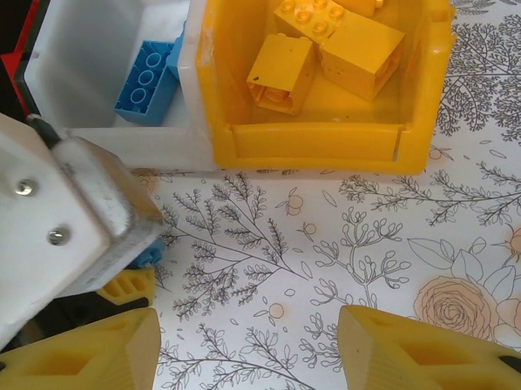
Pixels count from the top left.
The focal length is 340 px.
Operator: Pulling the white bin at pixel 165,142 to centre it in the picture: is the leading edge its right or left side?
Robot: right
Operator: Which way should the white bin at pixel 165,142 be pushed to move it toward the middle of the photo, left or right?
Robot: right
